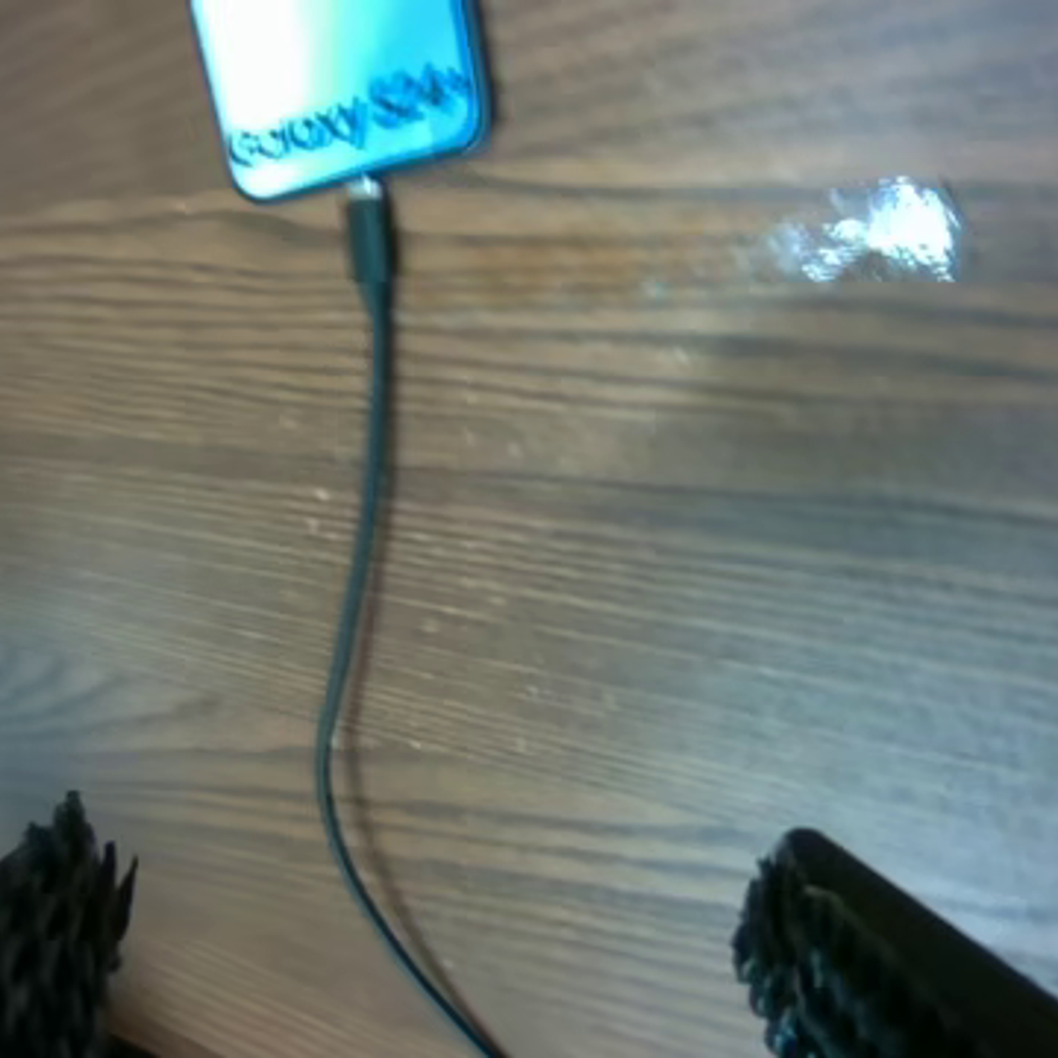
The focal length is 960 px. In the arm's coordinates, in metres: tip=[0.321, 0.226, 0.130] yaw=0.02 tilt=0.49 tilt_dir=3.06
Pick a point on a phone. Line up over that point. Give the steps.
Phone: pixel (354, 98)
Where the gripper would land: (761, 476)
Gap right in the image ≈ -0.099 m
Gap up in the image ≈ 0.077 m
Image right, in the arm's axes = (cos(yaw), sin(yaw)) = (cos(0.02), sin(0.02)) = (1.000, 0.020)
Image up, in the arm's axes = (-sin(yaw), cos(yaw)) = (-0.020, 1.000)
Move = gap right × image right + gap up × image up = -0.099 × (1.000, 0.020) + 0.077 × (-0.020, 1.000) = (-0.101, 0.075) m
Target = tip + move = (0.321, 0.226) + (-0.101, 0.075) = (0.220, 0.301) m
Distance to move = √((-0.101)² + 0.075²) = 0.126 m
Lined up before the move (within 0.02 m)? 0.126 ≥ 0.02, so no
